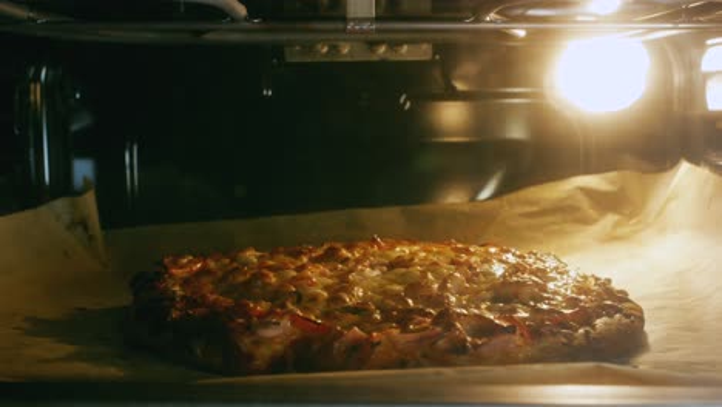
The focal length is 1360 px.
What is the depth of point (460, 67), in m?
0.878
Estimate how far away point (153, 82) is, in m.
0.893
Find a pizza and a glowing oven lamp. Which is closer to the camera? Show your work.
Pizza: pixel (378, 307), depth ≈ 73.4 cm
Glowing oven lamp: pixel (602, 74), depth ≈ 90.0 cm
Depths: 73.4 < 90.0
Answer: pizza
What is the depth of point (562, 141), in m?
0.915
